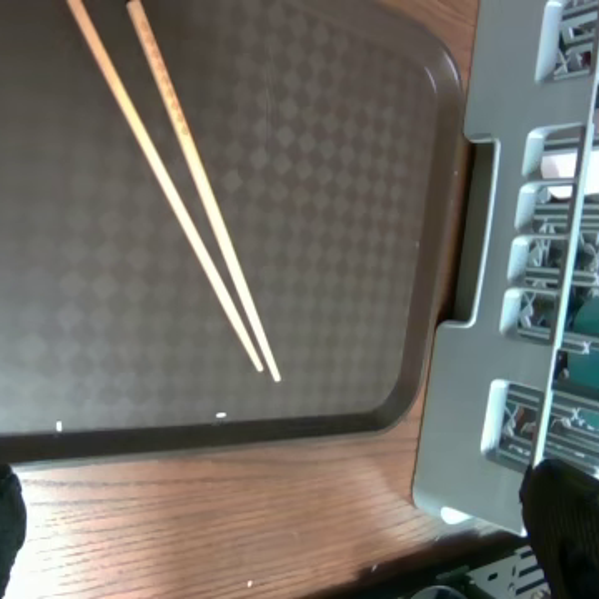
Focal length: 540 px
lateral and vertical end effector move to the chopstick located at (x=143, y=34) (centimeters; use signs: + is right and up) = -6.7, +7.4
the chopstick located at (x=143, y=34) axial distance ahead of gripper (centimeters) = 25.5
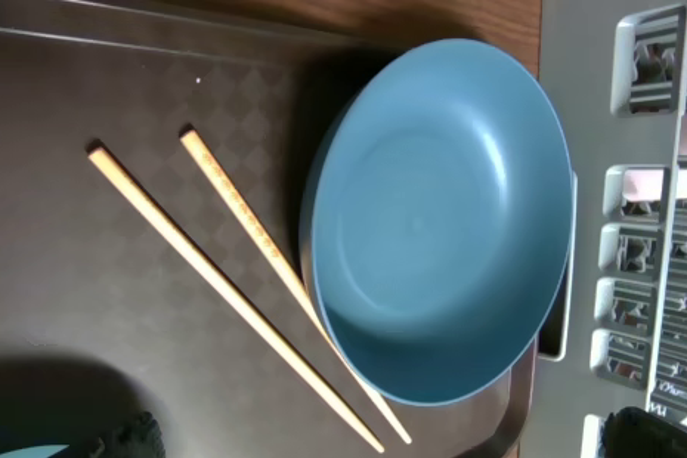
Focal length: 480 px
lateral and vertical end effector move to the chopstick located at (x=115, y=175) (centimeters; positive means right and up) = -11.1, +1.8
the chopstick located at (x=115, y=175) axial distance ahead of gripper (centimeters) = 12.6
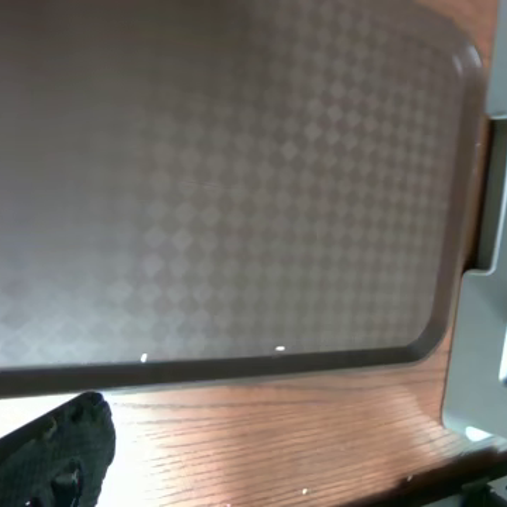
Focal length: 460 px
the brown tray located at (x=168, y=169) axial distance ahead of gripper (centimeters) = 21.1
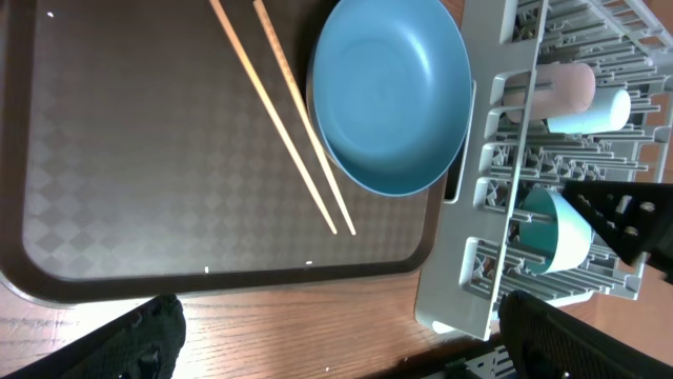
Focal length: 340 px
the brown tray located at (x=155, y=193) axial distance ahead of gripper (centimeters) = 16.8
